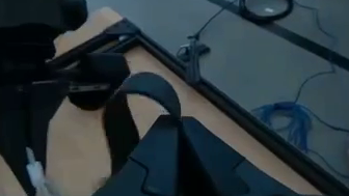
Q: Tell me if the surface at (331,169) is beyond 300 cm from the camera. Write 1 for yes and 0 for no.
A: 0
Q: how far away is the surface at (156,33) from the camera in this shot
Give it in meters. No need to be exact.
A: ~1.93 m.
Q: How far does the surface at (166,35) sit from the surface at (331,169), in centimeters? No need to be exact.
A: ~107 cm.
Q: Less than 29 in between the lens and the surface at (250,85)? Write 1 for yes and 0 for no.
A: 0
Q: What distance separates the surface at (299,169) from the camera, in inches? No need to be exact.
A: ~19 in.
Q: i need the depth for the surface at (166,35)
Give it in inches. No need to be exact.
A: ~75 in.
